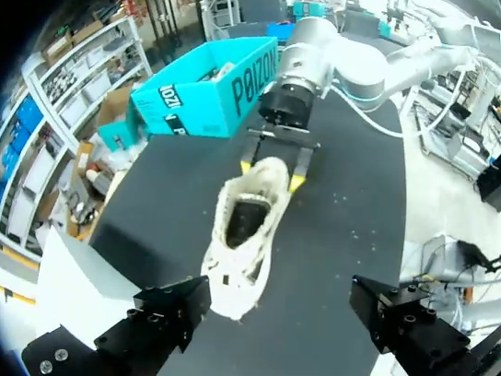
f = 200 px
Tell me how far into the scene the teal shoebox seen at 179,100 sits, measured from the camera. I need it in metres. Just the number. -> 0.336
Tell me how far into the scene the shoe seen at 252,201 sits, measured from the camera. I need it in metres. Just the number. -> 0.265
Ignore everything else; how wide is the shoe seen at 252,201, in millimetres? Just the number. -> 78
